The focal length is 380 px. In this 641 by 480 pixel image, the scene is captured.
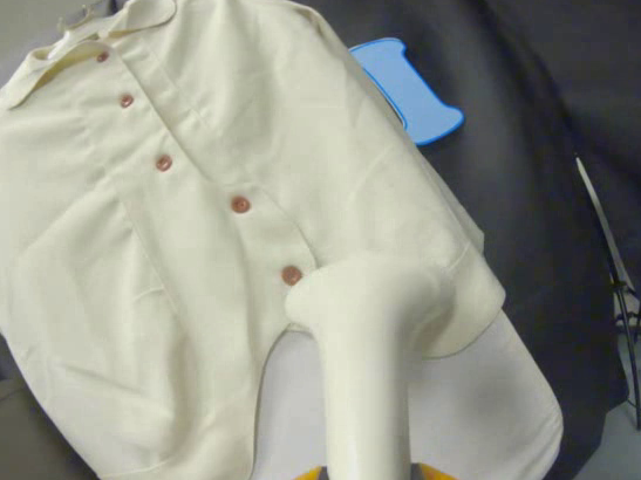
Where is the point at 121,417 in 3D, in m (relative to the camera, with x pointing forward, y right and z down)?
(0.240, -0.163, 0.146)

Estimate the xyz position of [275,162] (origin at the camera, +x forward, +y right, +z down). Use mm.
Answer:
(313, -38, -75)

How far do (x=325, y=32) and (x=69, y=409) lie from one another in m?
0.48

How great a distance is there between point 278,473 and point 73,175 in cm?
33.9

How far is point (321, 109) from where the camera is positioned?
0.32 metres

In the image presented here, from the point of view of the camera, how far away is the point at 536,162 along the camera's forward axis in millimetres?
709

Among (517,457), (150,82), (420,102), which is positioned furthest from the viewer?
(420,102)

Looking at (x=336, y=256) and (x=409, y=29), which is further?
(x=409, y=29)

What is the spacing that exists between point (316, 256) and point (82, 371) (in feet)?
0.71

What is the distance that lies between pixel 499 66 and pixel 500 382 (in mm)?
781

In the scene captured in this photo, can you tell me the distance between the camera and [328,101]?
320mm

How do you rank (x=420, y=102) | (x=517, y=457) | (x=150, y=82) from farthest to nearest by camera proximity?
(x=420, y=102)
(x=150, y=82)
(x=517, y=457)

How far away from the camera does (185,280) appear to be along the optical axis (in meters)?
0.28

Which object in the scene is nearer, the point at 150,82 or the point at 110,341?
the point at 110,341

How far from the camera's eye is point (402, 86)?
28.12 inches

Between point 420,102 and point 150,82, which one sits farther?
point 420,102

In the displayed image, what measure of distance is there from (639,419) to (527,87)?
3.971ft

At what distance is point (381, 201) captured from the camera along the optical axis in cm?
29.7

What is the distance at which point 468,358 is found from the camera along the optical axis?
0.27m

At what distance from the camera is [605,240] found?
85.7cm

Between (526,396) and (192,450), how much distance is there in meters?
0.28

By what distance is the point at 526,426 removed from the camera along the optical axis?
0.818ft

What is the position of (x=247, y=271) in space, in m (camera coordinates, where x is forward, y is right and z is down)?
(0.281, -0.054, 0.025)
